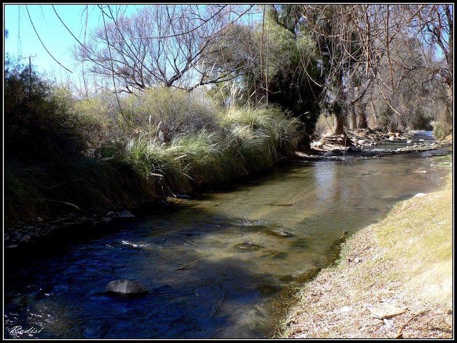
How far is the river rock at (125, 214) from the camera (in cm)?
559.0
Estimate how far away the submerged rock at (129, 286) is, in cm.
304.9
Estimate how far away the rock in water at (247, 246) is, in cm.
416.0
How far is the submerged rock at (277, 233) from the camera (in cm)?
465.2
